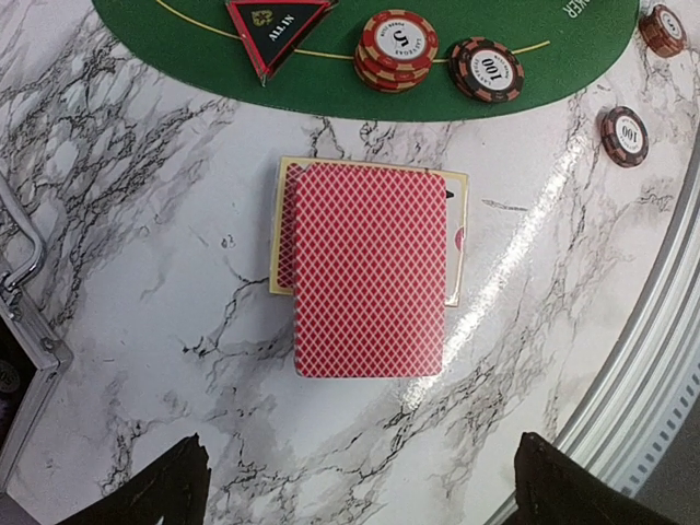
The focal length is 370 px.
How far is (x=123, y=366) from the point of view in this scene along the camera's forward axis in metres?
0.184

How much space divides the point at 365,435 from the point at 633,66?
31.9cm

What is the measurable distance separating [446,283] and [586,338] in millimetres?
112

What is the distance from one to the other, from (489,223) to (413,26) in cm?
11.5

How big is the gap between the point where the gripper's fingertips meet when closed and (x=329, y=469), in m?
0.120

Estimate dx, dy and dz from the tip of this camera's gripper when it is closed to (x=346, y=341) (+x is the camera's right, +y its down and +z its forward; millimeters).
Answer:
(-5, -23, 62)

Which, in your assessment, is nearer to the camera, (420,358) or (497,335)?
(420,358)

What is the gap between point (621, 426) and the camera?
205 mm

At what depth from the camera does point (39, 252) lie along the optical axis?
0.553 feet

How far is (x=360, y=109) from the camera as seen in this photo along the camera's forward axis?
7.23 inches

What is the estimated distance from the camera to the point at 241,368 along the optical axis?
18.8cm

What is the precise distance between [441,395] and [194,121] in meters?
0.206

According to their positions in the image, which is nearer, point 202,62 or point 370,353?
point 370,353

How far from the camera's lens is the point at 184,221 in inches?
7.20

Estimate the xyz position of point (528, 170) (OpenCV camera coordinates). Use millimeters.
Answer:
(99, -57, 192)

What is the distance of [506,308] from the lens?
0.639 ft

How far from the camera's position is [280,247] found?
0.167 m

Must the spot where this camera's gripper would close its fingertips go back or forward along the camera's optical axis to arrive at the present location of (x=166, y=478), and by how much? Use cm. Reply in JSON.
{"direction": "back", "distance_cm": 2.3}

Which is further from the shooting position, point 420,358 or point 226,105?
point 226,105

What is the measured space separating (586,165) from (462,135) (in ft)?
0.284

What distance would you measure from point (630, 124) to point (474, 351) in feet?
0.601

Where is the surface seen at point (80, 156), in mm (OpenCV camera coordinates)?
(-171, -70, 177)

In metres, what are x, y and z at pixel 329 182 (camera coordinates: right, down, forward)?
(-0.011, -0.037, 0.151)

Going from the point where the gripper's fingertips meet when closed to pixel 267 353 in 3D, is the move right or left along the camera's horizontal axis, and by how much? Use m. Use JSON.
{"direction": "left", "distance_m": 0.048}

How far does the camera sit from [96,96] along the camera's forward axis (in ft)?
0.575
